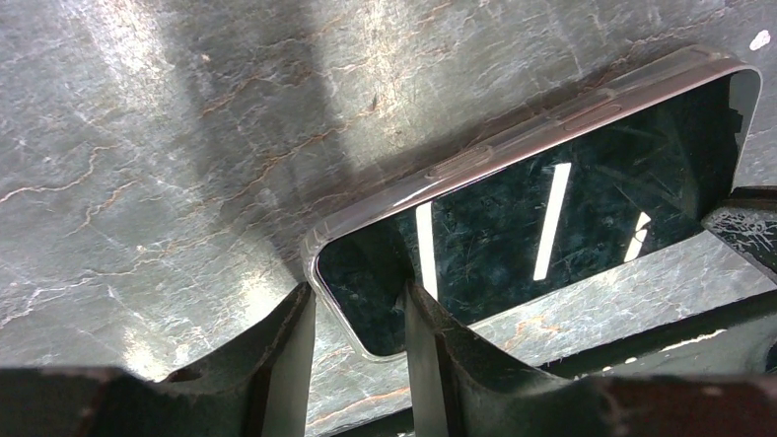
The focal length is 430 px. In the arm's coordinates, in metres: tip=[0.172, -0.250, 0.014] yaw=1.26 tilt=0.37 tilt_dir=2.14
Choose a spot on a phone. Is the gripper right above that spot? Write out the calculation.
Phone: pixel (593, 186)
Spot straight below the gripper: (360, 291)
Error right in the picture ≈ 0.077 m
Error up in the picture ≈ 0.035 m
Picture right, in the arm's axes = (cos(yaw), sin(yaw)) = (cos(1.26), sin(1.26)) = (0.306, 0.952)
Picture up, in the arm's axes = (-sin(yaw), cos(yaw)) = (-0.952, 0.306)
Move = error right * picture right + error up * picture up = 0.077 * (0.306, 0.952) + 0.035 * (-0.952, 0.306) = (-0.010, 0.084) m
Target = tip + move = (0.172, -0.250) + (-0.010, 0.084) = (0.162, -0.166) m
Distance to move = sqrt((-0.010)^2 + 0.084^2) = 0.085 m
Lined up (within 0.02 m)? 0.085 >= 0.02, so no
